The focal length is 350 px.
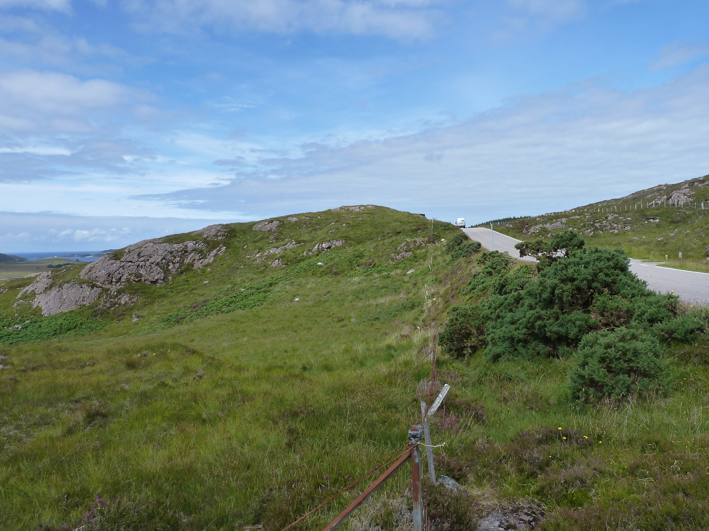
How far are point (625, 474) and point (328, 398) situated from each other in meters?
5.35

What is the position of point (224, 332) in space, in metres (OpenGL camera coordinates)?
(-9.57, -5.01, -26.41)

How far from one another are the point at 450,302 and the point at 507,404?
38.9ft

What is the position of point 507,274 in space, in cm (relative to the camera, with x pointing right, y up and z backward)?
(628, -39, -1425)

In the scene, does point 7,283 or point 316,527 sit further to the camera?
point 7,283

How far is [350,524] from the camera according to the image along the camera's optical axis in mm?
3847

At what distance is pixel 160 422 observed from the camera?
791 cm

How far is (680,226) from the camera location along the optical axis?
143 ft

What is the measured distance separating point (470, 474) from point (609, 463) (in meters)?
1.76

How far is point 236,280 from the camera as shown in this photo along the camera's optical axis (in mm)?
46524

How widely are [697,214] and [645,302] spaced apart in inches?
2284

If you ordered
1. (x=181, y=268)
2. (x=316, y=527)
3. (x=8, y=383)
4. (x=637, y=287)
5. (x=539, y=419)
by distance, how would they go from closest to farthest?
(x=316, y=527) < (x=539, y=419) < (x=637, y=287) < (x=8, y=383) < (x=181, y=268)

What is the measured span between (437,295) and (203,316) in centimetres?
2434

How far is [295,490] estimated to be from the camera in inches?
177

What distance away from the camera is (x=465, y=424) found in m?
6.25

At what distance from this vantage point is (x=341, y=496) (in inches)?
173

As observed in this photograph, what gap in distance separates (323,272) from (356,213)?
1325 inches

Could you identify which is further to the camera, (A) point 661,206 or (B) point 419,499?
(A) point 661,206

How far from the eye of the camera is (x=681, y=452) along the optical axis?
4.22m

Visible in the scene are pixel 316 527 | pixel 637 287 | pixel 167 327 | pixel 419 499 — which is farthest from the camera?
pixel 167 327

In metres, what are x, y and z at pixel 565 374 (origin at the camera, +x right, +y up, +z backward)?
(4.83, -2.49, -7.91)

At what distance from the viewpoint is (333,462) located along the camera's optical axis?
514cm

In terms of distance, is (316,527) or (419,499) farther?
(316,527)
